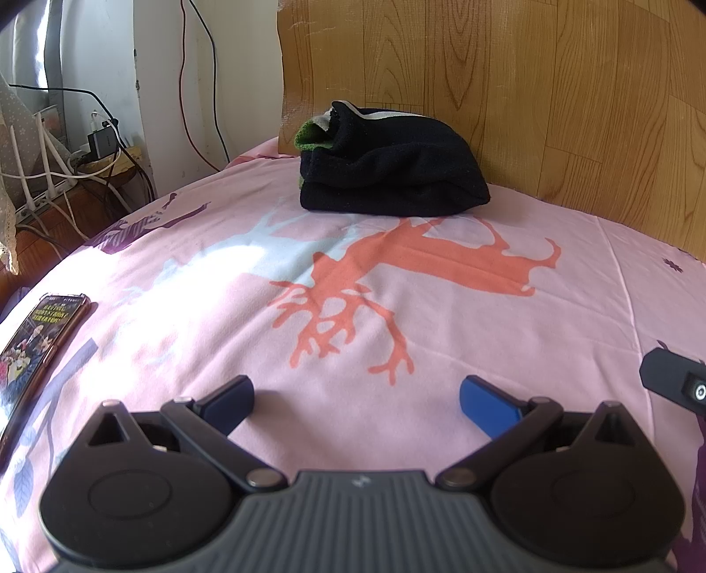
> Find the distance between the pink sheet at [441, 344] and the camera.
Around 19.3 cm
> which of the point at [306, 275] and the point at [407, 244] does the camera see from farther away
The point at [407, 244]
> Guess how far the point at [567, 307] is from the lens.
Around 21.9 cm
> Estimate depth: the point at [323, 185].
Around 32.7 cm
> Can you tell me which is farther away, the point at [420, 441] or the point at [645, 284]?
The point at [645, 284]
> From the pink sheet at [441, 344], how far is the point at [306, 275]?
Around 11.1 cm
> Distance of the point at [435, 436] from the lens?
Around 14.7 cm
> how far is the point at [323, 185] from the point at [435, 436] in real life
Around 26.8 cm
